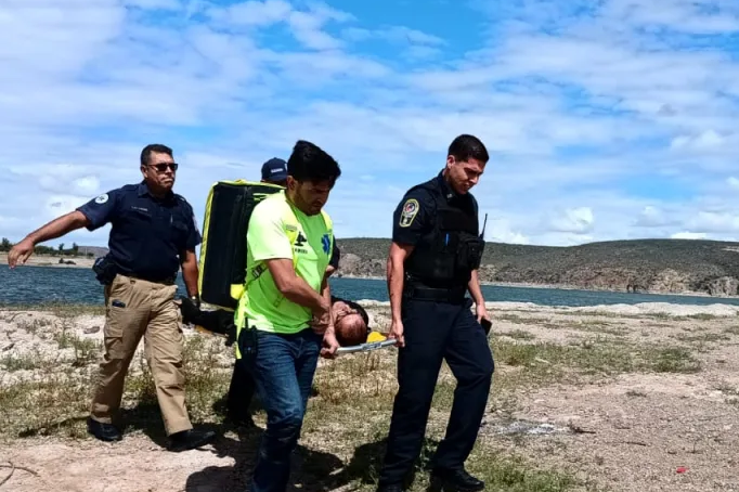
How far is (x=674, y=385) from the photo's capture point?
11.3 m

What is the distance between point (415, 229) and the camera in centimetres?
552

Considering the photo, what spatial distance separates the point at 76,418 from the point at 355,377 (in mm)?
3846

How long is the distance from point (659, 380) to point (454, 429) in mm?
7067

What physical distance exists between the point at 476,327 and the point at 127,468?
9.62 feet

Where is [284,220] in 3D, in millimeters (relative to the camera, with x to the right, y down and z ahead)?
(-511, -155, 4842)

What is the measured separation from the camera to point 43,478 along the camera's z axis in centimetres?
599

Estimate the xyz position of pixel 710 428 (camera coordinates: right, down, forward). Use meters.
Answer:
(3.76, 2.02, 8.37)

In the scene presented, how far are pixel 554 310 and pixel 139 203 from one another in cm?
2372

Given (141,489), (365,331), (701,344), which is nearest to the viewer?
(141,489)

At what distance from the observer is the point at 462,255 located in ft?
18.4

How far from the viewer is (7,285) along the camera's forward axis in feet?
130

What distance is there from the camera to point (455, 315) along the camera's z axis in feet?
18.5

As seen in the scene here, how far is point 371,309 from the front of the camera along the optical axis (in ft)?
78.0

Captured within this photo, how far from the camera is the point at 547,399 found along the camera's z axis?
9920 millimetres

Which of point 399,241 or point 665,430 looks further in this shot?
point 665,430

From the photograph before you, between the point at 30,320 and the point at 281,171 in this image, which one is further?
the point at 30,320

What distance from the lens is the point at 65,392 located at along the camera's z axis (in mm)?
8680

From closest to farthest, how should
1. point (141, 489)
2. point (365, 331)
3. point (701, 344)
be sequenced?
1. point (141, 489)
2. point (365, 331)
3. point (701, 344)

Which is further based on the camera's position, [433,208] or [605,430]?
[605,430]

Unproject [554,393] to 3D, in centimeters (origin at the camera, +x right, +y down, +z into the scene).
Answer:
(248, 198, 1031)

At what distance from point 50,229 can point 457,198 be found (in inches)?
125

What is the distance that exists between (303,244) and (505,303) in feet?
92.0
